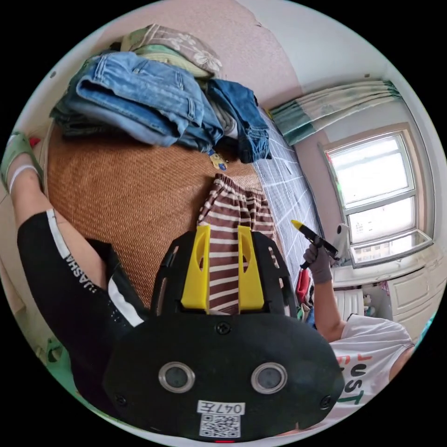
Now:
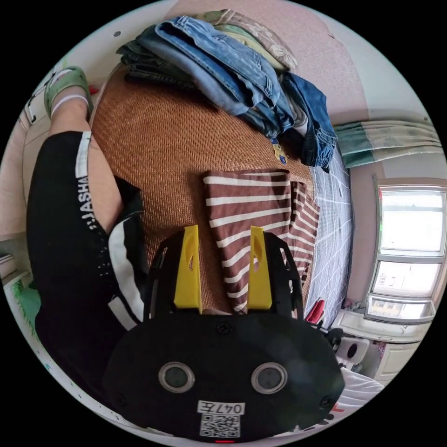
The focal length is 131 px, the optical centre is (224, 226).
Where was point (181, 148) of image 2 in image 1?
[130, 195]
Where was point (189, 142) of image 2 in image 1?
[135, 186]
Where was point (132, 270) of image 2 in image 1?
[133, 308]
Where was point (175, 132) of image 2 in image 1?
[121, 182]
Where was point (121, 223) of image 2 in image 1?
[111, 278]
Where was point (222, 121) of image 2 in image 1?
[158, 154]
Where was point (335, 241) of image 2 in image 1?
[296, 215]
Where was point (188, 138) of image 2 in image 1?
[133, 184]
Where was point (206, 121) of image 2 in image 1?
[144, 160]
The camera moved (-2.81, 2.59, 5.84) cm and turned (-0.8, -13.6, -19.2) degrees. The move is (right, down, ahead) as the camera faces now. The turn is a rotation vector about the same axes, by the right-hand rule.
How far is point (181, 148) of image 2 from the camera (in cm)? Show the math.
Match in image 1: (130, 195)
Lens distortion: too large to triangulate
Estimated depth ≈ 22.6 cm
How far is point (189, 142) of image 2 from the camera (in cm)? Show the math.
Match in image 1: (135, 186)
Lens distortion: too large to triangulate
Estimated depth ≈ 23.4 cm
